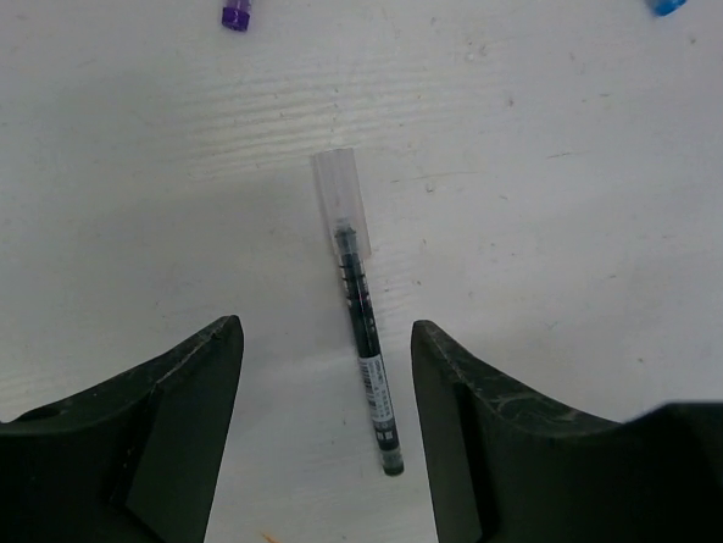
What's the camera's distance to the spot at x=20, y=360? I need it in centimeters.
It's roughly 18 centimeters from the lens.
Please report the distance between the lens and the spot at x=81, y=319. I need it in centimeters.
18 centimeters.
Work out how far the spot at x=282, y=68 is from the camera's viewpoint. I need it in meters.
Maybe 0.18 meters.
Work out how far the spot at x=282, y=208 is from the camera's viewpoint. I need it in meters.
About 0.19 meters.
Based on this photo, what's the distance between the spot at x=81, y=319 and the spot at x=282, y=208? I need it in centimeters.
Estimated: 9 centimeters.
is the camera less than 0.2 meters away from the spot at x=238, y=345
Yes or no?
Yes
